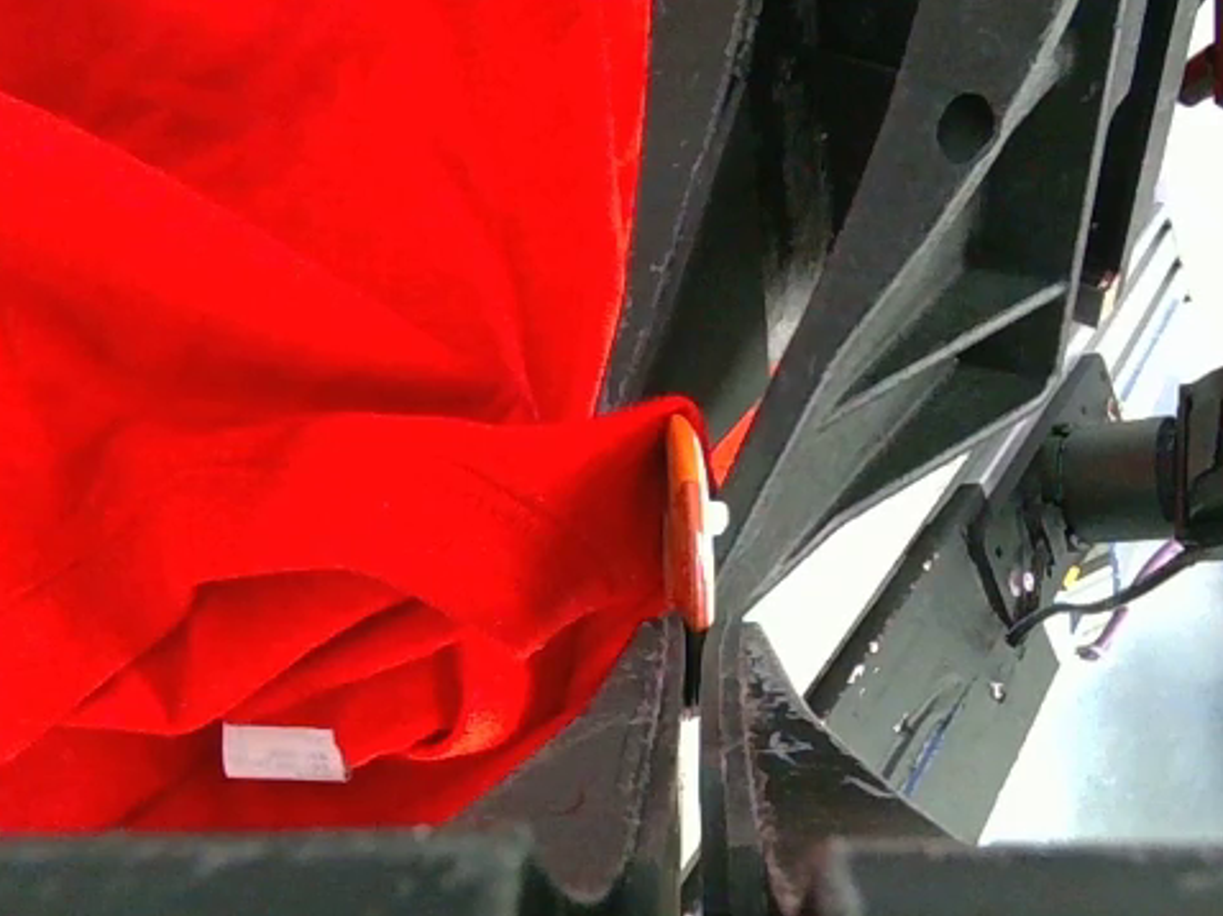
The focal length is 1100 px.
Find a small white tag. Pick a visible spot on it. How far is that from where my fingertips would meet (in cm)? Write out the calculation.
Where the fingertips would meet: pixel (708, 644), depth ≈ 14.9 cm
Small white tag: pixel (269, 750), depth ≈ 21.0 cm
Ahead = object depth - fingertip depth = 21.0 - 14.9 = 6.1 cm
Right of the fingertips ≈ -8.5 cm
Down from the fingertips ≈ 2.8 cm
Distance = sqrt(ahead^2 + right^2 + down^2) = sqrt(6.1^2 + (-8.5)^2 + 2.8^2) = 10.8 cm
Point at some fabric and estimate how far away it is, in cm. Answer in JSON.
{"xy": [134, 167], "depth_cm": 17.8}
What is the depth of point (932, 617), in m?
0.48
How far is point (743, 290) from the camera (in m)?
0.18
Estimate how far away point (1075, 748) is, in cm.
58.6
